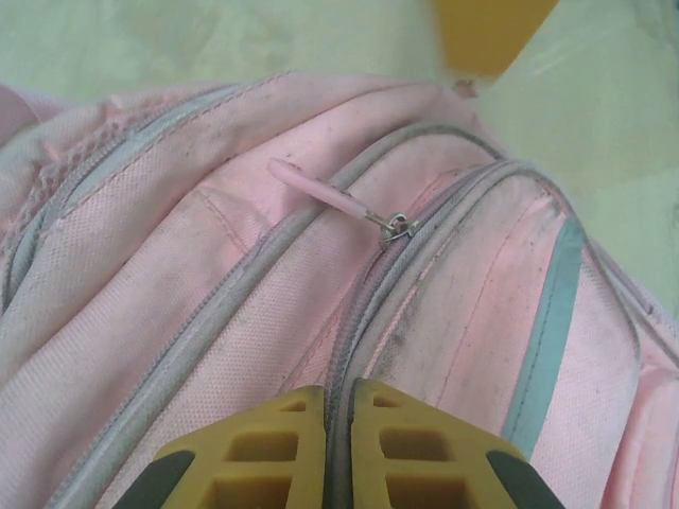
Tell me the distance from the viewpoint to the spot at column 59, row 370.
[1] 17.1 cm
[2] 9.4 cm
[2] 9.4 cm
Tell me the distance from the viewpoint to the spot at column 334, row 493.
[1] 11.0 cm
[2] 6.7 cm
[2] 6.7 cm
Tell me the distance from the viewpoint to the spot at column 387, row 98.
[1] 5.4 cm
[2] 15.3 cm
[3] 7.6 cm
[4] 10.8 cm
[2] 15.3 cm
Tell me the distance from the viewpoint to the spot at column 232, row 230.
[1] 12.0 cm
[2] 20.1 cm
[1] 12.0 cm
Tell me the distance from the viewpoint to the spot at column 634, row 421.
[1] 9.8 cm
[2] 18.9 cm
[2] 18.9 cm
Tell me the distance from the viewpoint to the spot at column 540, row 445.
[1] 23.8 cm
[2] 14.8 cm
[2] 14.8 cm
Range to the spot at column 61, row 18?
[1] 43.4 cm
[2] 27.6 cm
[3] 17.5 cm
[3] 17.5 cm
